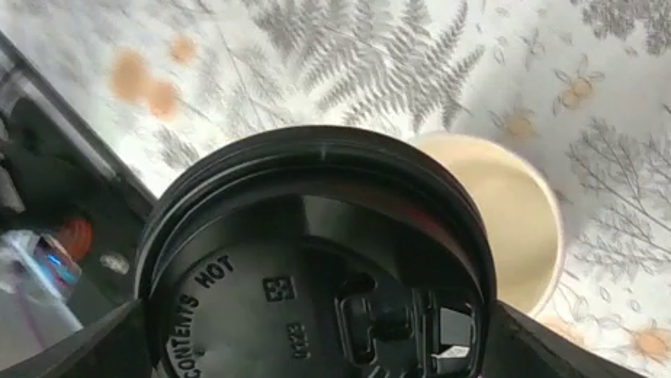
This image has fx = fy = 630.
Q: In which direction and by how much should the end effector translate sideways to align with the lid? (Unit: cm) Tell me briefly.
A: Estimate: 0.1 cm right.
Q: How far ahead along the tool axis is the cup from the TCP? (Unit: cm) Tell me briefly.
A: Roughly 15.4 cm.
Q: How far is the cup displaced sideways from the gripper fingers? (Unit: cm) Tell me briefly.
A: Best guess: 9.8 cm right.
Q: I'd like the distance from the camera to the lid. (Unit: cm) Tell me briefly.
A: The depth is 13.6 cm.
